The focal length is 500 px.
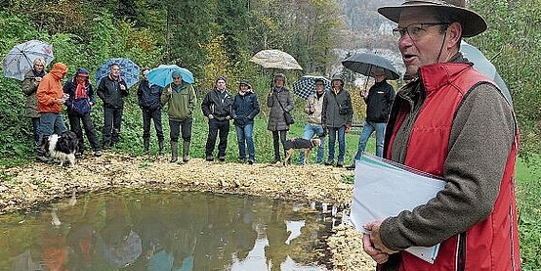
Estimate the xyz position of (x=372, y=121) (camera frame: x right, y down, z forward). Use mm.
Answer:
(2037, -272, 9762)

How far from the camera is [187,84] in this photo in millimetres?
10594

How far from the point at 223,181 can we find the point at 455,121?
780cm

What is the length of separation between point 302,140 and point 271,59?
384 cm

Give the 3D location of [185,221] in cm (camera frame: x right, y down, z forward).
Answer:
(-118, 120, 698)

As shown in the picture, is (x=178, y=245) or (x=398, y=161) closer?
(x=398, y=161)

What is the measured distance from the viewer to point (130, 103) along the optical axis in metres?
14.8

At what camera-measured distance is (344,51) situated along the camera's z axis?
66.7 meters

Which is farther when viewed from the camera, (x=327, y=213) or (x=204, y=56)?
(x=204, y=56)

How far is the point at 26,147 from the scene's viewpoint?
394 inches

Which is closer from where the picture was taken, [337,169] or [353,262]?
[353,262]

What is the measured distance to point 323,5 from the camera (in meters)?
47.3

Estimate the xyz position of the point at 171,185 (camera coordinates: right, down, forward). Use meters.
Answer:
(-1.78, 0.90, 9.07)

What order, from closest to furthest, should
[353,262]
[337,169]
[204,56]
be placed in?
[353,262]
[337,169]
[204,56]

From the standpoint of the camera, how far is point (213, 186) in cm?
907

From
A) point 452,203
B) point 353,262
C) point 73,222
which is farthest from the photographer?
point 73,222

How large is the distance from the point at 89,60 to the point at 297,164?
21.5 ft

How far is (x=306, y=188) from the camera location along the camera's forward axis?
9114 mm

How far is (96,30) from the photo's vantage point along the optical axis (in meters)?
15.1

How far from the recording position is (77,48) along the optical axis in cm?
1331

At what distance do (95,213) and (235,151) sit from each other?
5528mm

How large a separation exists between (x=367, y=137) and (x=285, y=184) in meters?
2.12

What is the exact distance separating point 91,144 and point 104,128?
0.53 meters
